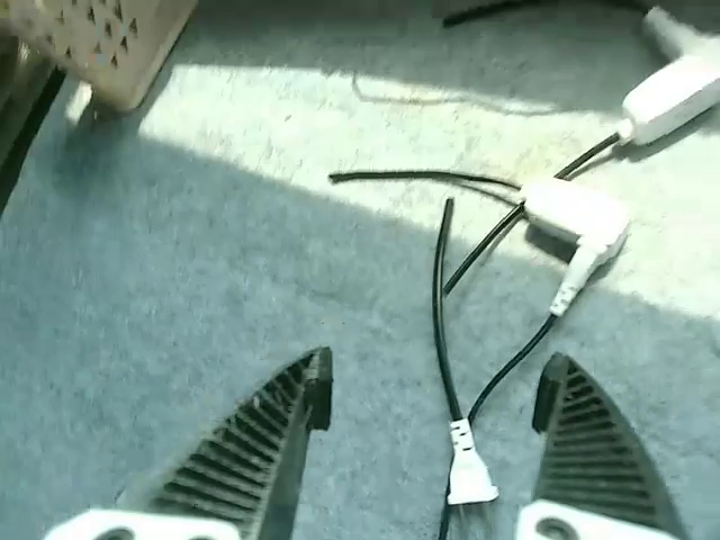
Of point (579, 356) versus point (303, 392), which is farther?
point (579, 356)

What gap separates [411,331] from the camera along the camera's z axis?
301 mm

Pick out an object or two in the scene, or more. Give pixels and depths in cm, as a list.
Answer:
- white outlet socket (568,213): 25.1 cm

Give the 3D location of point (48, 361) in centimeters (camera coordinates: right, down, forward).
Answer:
(-26.9, 7.5, 42.2)

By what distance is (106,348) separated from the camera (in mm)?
399

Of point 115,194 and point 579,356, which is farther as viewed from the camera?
point 115,194

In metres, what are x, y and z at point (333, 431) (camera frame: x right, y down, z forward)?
(-0.024, 0.097, 0.307)

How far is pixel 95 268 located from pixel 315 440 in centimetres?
24.9

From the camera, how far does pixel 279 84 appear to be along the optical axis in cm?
38.3

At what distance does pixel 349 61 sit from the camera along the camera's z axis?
0.361 meters

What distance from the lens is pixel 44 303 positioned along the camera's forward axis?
439 mm

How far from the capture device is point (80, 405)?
39.7 centimetres

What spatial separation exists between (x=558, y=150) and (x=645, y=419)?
5.87 inches

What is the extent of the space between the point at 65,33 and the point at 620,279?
40.8 centimetres

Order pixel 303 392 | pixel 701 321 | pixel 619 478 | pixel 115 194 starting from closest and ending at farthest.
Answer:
pixel 619 478, pixel 303 392, pixel 701 321, pixel 115 194

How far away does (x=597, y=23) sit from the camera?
11.63 inches

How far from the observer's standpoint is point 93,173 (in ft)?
1.468

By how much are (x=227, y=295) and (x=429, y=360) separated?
156 mm
